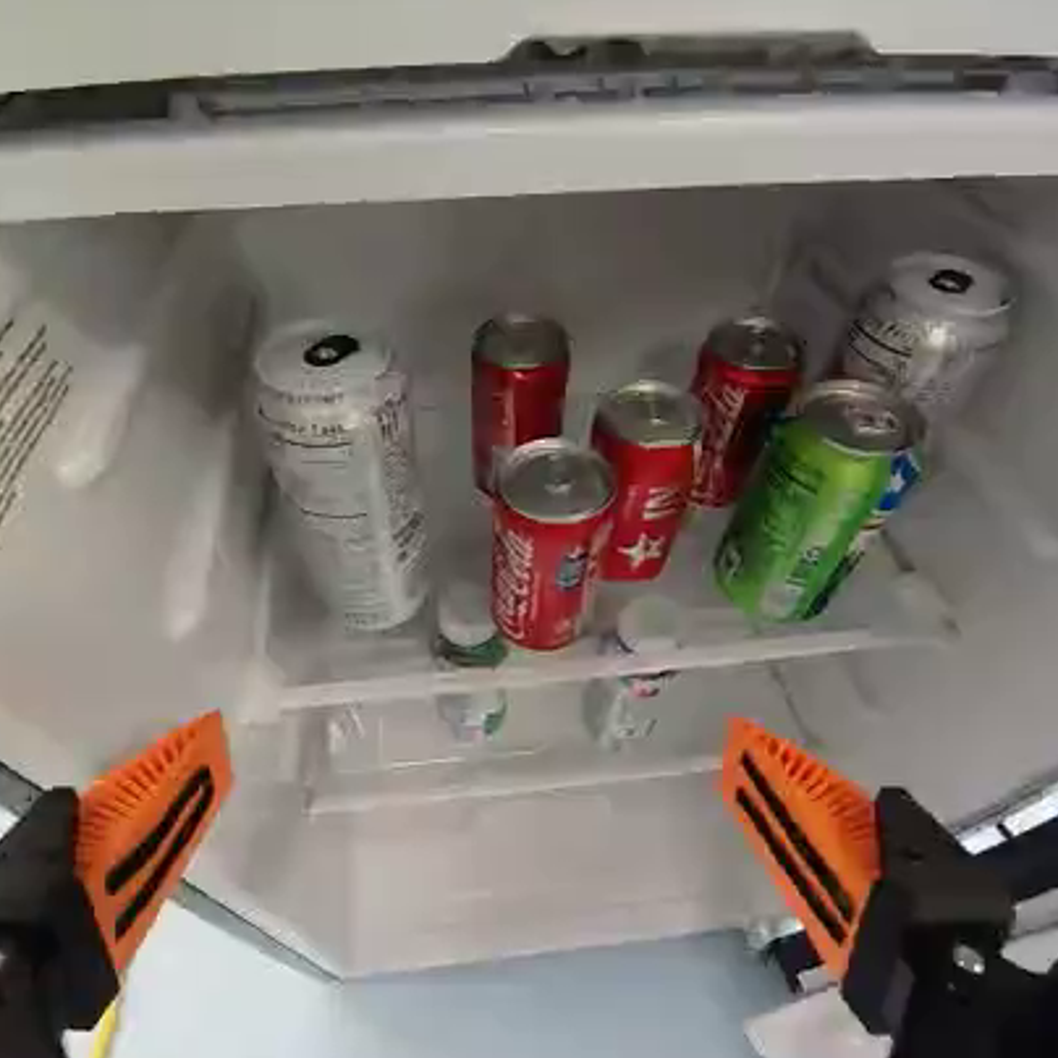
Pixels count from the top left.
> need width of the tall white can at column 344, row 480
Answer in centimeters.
6.2
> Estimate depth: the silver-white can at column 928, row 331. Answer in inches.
10.7
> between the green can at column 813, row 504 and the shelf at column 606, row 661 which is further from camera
shelf
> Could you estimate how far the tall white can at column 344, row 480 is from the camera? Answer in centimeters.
26.6
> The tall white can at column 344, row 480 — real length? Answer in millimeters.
157
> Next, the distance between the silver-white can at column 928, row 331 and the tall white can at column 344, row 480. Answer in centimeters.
26.4
